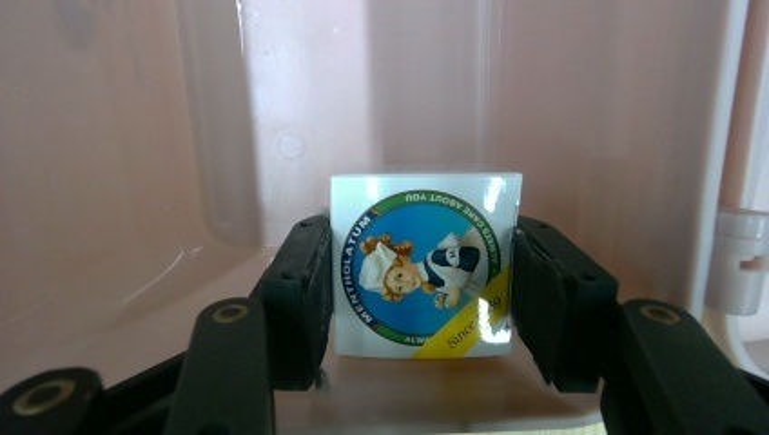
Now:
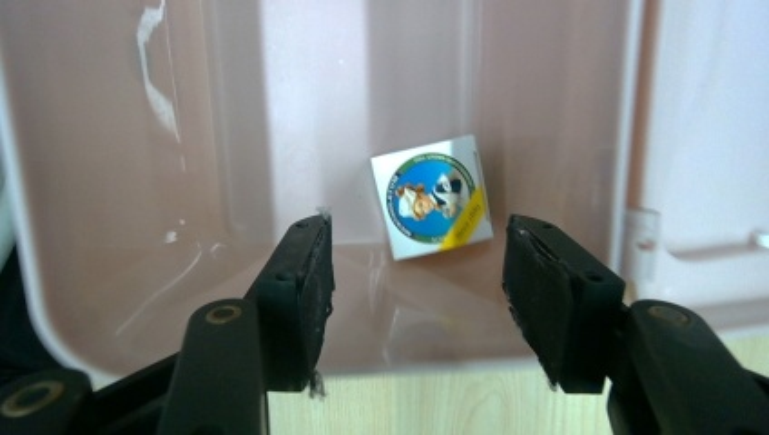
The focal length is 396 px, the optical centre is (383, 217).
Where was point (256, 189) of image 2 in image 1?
[240, 182]
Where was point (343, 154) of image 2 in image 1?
[340, 141]
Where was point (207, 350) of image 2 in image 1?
on the gripper
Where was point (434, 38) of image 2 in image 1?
[447, 1]
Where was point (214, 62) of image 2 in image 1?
[188, 33]
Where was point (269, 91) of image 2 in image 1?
[252, 67]
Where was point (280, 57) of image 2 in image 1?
[264, 26]
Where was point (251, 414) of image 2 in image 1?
on the gripper
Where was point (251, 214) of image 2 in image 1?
[235, 211]
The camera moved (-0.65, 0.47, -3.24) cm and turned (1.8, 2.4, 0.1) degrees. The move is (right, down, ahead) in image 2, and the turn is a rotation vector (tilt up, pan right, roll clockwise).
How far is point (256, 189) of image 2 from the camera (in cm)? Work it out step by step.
Match in image 1: (240, 182)
Lens distortion: small
Without the rotation = (240, 182) rotated by (-1.8, -2.4, -0.1) degrees = (221, 194)
Shift in x = 221 - 256 = -35 px
Pixels from centre = 221 - 383 = -162 px
Depth = (focal length × move right - pixels from centre × move ahead) / shift = (396 × (-0.65) - (-162) × (-3.24)) / (-35) = (-257.4 - 524.88) / (-35) = -782.28 / (-35) = 22.4 cm
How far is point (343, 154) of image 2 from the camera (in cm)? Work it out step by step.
Match in image 1: (340, 141)
Lens distortion: small
Without the rotation = (340, 141) rotated by (-1.8, -2.4, -0.1) degrees = (323, 154)
Shift in x = 323 - 343 = -20 px
Pixels from centre = 323 - 383 = -60 px
Depth = (focal length × move right - pixels from centre × move ahead) / shift = (396 × (-0.65) - (-60) × (-3.24)) / (-20) = (-257.4 - 194.4) / (-20) = -451.8 / (-20) = 22.6 cm
